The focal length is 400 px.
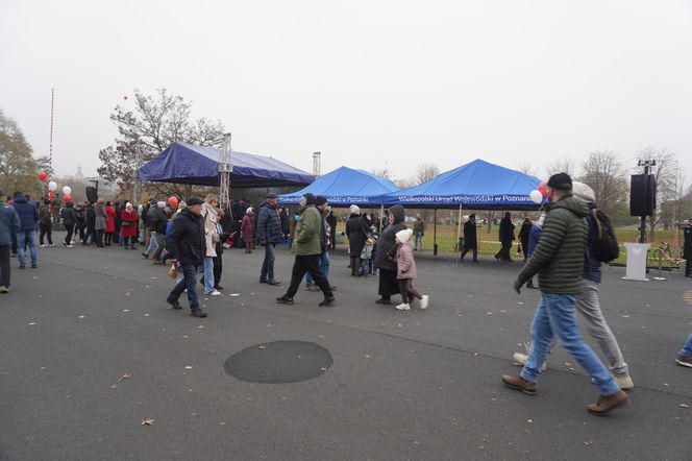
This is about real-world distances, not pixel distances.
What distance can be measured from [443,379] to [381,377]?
584 mm

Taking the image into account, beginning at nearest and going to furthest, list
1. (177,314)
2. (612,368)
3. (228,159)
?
(612,368), (177,314), (228,159)

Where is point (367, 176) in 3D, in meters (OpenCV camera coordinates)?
(0.94, -2.35, 17.55)

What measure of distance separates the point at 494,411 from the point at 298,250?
13.5 ft

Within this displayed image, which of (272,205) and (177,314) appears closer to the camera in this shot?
(177,314)

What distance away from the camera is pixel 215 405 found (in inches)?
128

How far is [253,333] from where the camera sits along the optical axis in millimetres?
5141

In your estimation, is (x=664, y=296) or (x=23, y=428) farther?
(x=664, y=296)

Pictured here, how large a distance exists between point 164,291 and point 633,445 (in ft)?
24.0

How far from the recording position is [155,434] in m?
2.80

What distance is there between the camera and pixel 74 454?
256 centimetres

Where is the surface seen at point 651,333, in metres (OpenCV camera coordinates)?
(4.25, 1.43, 5.55)

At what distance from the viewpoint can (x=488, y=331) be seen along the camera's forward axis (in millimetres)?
5426

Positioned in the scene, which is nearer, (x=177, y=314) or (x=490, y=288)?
(x=177, y=314)

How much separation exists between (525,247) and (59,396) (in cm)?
1420

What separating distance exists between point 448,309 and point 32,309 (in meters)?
6.56

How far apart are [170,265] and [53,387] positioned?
26.2 feet

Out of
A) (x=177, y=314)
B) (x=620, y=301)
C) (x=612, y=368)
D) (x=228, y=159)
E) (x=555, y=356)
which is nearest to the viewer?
(x=612, y=368)

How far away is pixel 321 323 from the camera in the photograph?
5.61 meters

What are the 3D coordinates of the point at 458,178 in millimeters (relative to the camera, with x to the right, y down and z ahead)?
(4182, -1926, 14930)

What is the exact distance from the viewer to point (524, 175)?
13.9 metres

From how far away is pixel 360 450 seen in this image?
8.71 ft

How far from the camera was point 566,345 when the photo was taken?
323 cm
